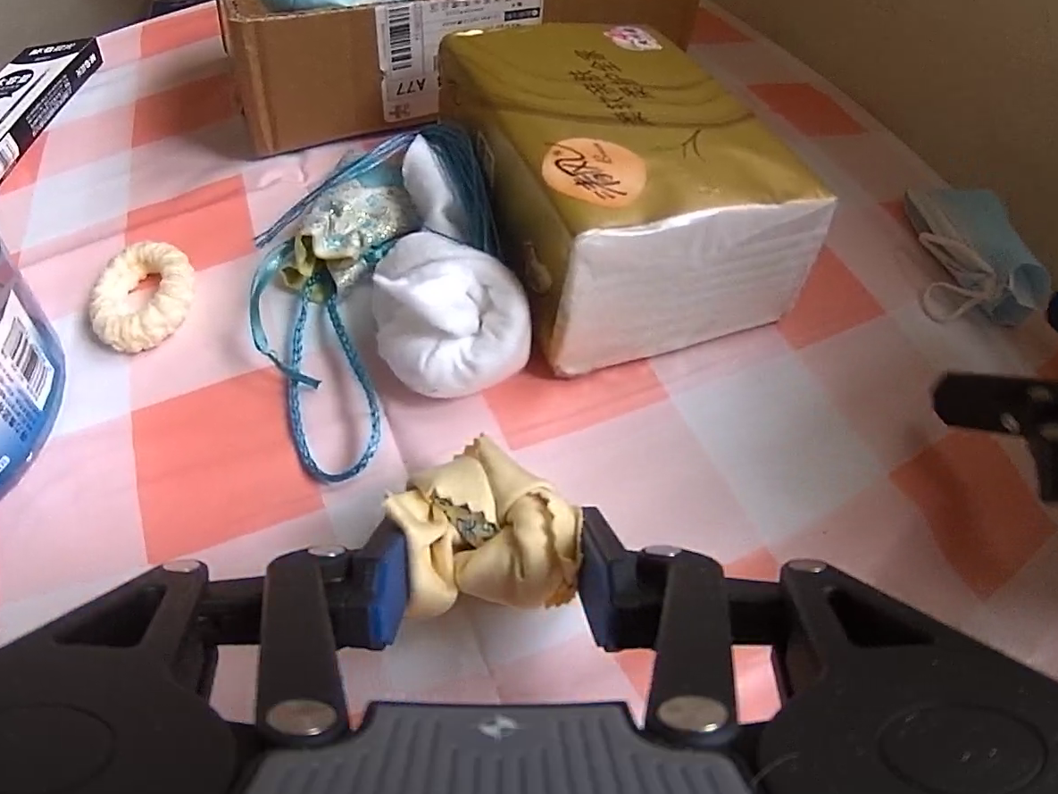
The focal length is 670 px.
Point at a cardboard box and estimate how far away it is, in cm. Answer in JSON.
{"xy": [318, 75], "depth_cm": 25.3}
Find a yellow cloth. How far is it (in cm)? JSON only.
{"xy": [487, 530], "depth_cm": 13.4}
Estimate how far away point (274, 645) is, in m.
0.073
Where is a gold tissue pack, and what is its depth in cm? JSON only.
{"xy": [655, 216], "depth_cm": 17.3}
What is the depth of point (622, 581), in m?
0.106
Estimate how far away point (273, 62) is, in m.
0.240
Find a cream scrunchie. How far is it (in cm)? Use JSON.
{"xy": [125, 330], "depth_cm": 20.4}
